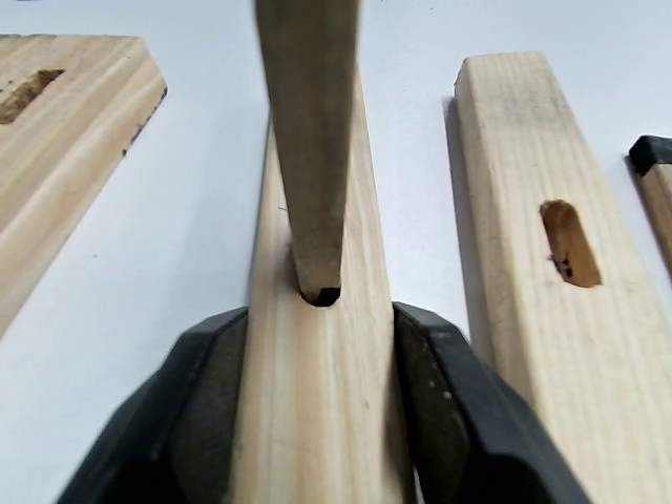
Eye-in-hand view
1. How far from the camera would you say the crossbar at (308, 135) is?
~50 mm
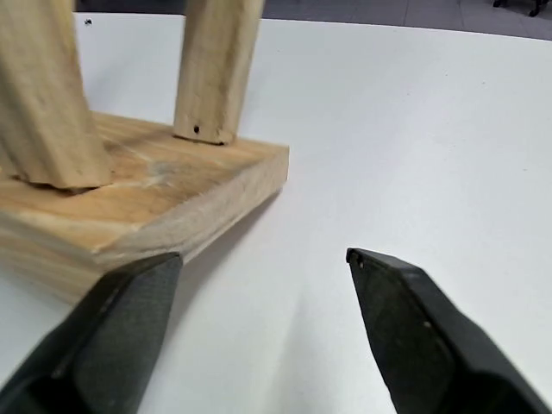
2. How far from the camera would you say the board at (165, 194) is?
~112 mm
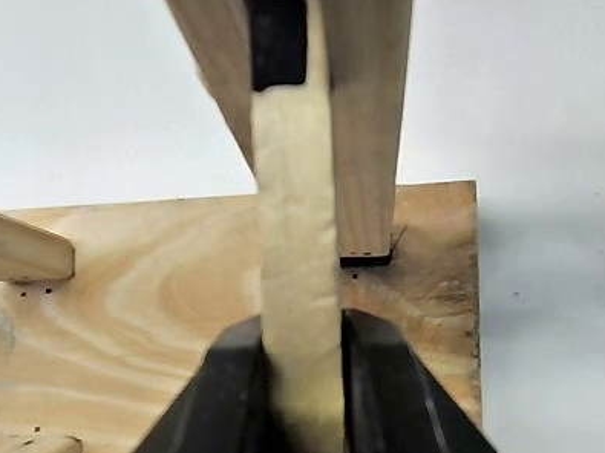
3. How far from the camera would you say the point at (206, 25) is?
~75 mm
